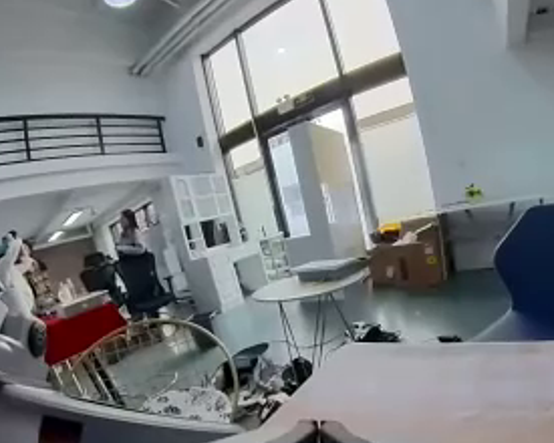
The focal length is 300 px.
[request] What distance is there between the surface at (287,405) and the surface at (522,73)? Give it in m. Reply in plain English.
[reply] Close to 3.73 meters.
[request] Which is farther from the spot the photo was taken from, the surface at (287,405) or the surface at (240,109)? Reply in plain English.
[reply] Looks like the surface at (240,109).
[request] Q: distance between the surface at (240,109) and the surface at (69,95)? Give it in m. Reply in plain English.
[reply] roughly 2.99 meters
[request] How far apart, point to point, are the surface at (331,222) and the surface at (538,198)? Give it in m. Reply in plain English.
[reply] It comes to 2.13 meters.
